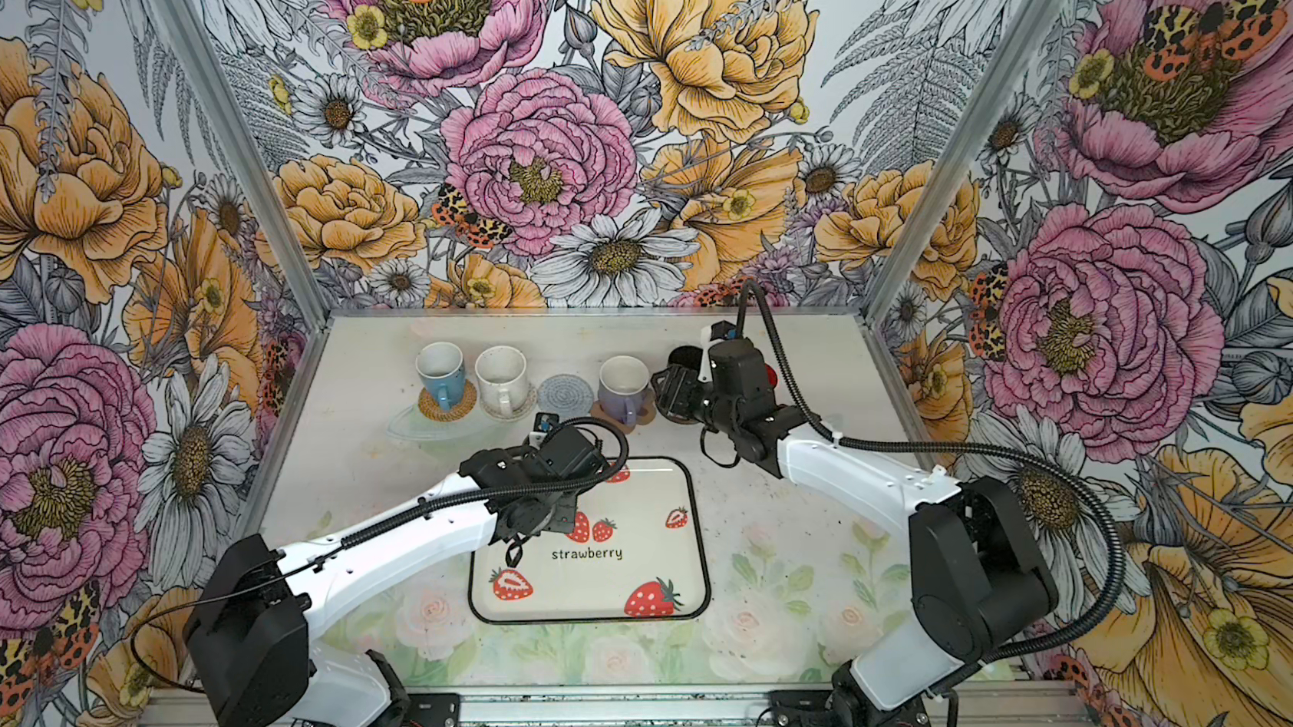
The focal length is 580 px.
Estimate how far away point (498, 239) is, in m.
1.155
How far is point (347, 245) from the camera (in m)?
1.161
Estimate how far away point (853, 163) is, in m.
1.032
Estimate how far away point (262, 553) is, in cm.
44.4
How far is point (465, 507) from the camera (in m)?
0.530
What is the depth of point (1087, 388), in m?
0.767
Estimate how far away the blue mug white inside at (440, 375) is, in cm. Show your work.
Edge pixels: (440, 341), (440, 409)
Actual span: about 12.5 cm
Span in pixels = 409 - 341 = 68 px
Distance from the camera = focal length * actual span / span in pixels = 580 * 12.5 / 68 = 106.6 cm
